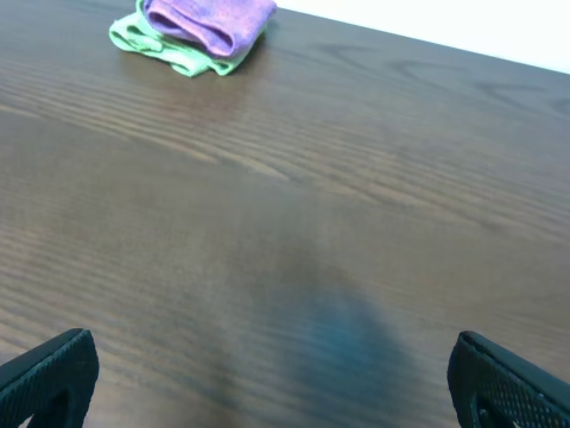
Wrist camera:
Which one is less deep in the scene, the point at <35, 71> or the point at <179, 257>? Return JSON. -> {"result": "point at <179, 257>"}
How far off is the point at <498, 288> from whoever took this picture (inches)? Return JSON. -> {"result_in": 11.0}
Which sits further from the lens, the point at <298, 289> or the point at <527, 205>? Return JSON. -> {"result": "point at <527, 205>"}
Tell me the distance between the camera and the point at <287, 127>. Measure in inches. Return JSON. -> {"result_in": 14.3}
What's the depth of the point at <425, 285> in this frame (inches)? Return JSON. -> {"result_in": 10.6}
Tell me the distance between the point at <298, 289> and the point at <287, 127>. Measure in inches. Return JSON. -> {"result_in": 6.7}
